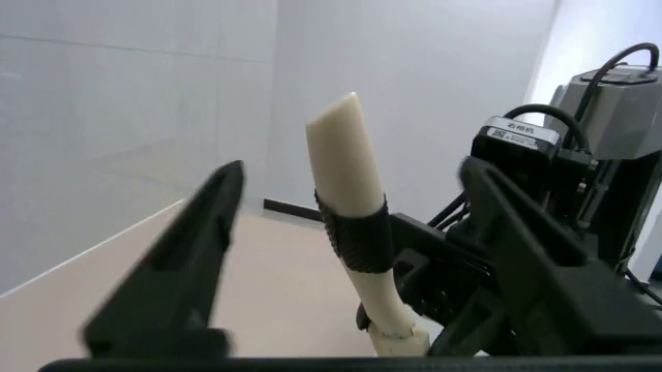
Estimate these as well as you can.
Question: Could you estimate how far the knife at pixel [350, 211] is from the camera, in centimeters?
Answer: 11.0 centimeters

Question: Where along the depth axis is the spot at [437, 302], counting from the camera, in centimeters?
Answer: 23.3 centimeters

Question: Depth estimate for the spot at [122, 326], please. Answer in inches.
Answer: 2.7 inches

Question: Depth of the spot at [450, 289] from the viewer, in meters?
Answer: 0.227 meters

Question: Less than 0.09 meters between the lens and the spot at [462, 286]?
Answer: Nope

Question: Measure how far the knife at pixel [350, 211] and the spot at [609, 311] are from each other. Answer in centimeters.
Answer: 6.8 centimeters

